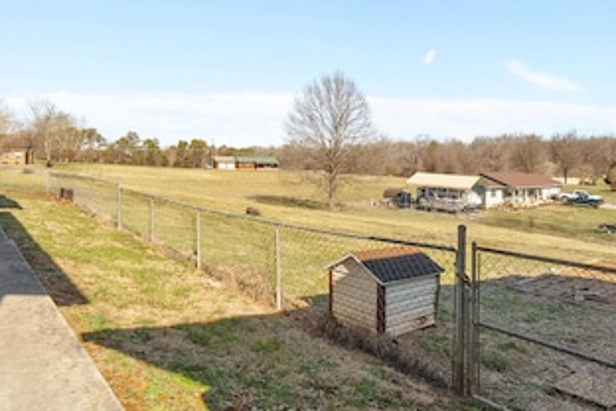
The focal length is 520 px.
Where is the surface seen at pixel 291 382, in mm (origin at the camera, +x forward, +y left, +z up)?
(4595, 123, -1507)

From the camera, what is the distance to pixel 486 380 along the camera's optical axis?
548 cm

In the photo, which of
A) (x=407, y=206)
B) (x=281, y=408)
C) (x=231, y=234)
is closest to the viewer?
(x=281, y=408)

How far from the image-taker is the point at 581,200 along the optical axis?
153 ft

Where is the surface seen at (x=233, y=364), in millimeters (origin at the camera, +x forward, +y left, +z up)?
(4906, 654, -1438)

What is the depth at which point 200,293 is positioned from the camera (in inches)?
293

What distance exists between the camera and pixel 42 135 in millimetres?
55851

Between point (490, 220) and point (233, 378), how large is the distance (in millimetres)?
32216

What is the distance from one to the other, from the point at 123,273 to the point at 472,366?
5458mm

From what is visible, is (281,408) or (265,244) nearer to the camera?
(281,408)

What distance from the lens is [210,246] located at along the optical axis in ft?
46.3

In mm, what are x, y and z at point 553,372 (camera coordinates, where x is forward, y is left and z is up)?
(5871, -2811, -1879)

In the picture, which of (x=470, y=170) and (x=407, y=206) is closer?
(x=407, y=206)

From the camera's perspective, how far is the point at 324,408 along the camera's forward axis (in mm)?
4131

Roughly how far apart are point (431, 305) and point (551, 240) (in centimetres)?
1997

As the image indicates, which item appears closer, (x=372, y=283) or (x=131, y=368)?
(x=131, y=368)

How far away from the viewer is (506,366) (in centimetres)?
598

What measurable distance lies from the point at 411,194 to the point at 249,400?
42.0m

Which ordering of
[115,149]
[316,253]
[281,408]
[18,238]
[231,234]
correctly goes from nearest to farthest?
1. [281,408]
2. [18,238]
3. [316,253]
4. [231,234]
5. [115,149]

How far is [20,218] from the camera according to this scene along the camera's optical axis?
1286 cm

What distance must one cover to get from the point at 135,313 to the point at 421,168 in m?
63.3

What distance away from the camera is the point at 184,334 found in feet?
18.5

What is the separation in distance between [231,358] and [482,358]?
10.0 feet
